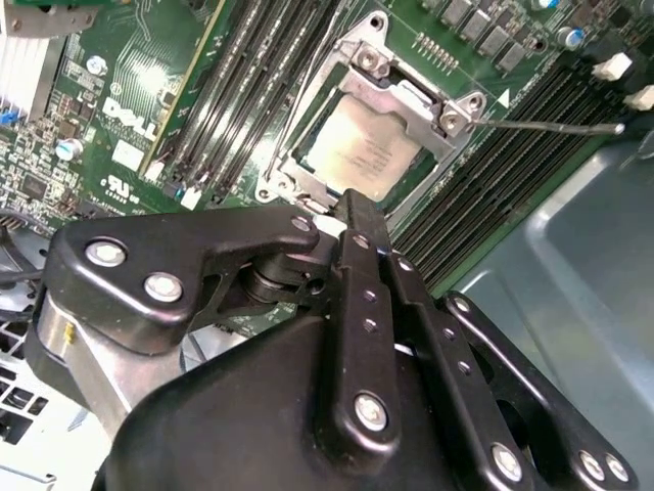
the cpu located at (x=363, y=155) distance from viewpoint ... 188 millimetres
depth at point (x=353, y=387) ... 64 millimetres
the cpu located at (x=363, y=155) ↔ point (x=626, y=37) distance ... 118 millimetres
